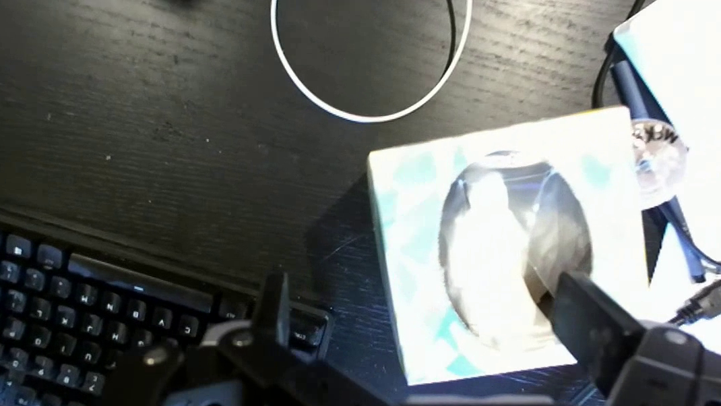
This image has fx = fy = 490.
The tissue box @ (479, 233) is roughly 11.5 cm across.
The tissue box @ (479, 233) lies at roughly 23.8 cm from the camera.
